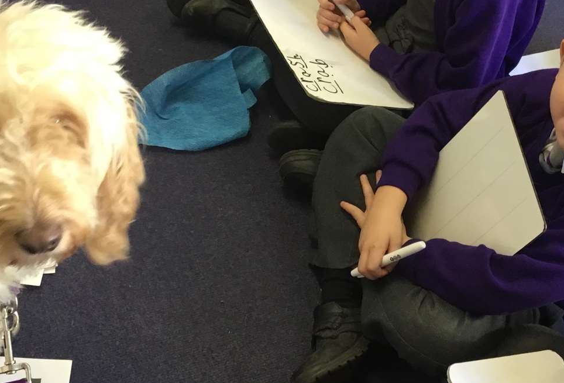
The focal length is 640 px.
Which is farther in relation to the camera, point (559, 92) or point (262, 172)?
point (262, 172)

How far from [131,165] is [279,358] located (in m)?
0.67

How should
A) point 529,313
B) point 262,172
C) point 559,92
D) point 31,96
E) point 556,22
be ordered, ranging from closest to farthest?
point 31,96
point 559,92
point 529,313
point 262,172
point 556,22

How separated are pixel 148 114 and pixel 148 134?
0.09 m

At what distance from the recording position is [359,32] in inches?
67.3

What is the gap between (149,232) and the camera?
5.11 feet

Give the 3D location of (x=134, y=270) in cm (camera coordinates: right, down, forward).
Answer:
(-35, 19, 149)

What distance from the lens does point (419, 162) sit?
1.38 m

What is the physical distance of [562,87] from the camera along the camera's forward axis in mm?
1133

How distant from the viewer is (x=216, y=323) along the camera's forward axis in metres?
1.45

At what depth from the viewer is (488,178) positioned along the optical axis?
123 cm

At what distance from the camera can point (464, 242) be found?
1.30m

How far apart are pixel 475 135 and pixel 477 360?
434 millimetres

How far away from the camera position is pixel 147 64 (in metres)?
1.88

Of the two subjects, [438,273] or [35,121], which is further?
[438,273]

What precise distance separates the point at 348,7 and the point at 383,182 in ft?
2.01

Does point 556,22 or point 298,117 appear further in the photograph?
point 556,22

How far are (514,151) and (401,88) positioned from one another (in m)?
0.50

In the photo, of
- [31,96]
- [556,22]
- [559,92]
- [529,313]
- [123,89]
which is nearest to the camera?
[31,96]

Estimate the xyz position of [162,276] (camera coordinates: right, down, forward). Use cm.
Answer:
(-28, 20, 150)

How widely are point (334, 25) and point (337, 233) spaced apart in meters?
0.62

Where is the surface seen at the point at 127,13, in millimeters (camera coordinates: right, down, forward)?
(-488, -560, 1989)

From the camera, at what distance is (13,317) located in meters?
1.16
